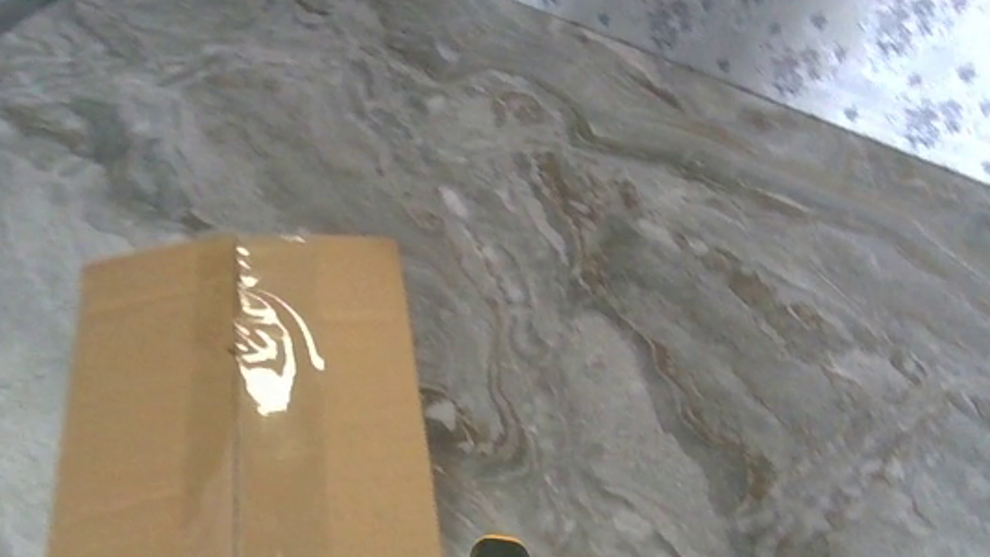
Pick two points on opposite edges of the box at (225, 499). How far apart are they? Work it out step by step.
Real size ~ 12.8 cm
Edges: (52, 523), (430, 471)
Size in pixels = sqrt((430 - 52)**2 + (523 - 471)**2) = 382 px
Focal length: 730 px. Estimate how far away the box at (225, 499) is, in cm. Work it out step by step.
Distance = focal length * real size / size in pixels = 730 * 12.8 / 382 = 24.5 cm
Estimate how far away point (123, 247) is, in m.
0.513
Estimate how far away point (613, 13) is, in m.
0.652
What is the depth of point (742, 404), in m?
0.474
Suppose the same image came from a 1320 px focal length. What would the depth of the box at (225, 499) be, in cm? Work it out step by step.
Distance = focal length * real size / size in pixels = 1320 * 12.8 / 382 = 44.2 cm
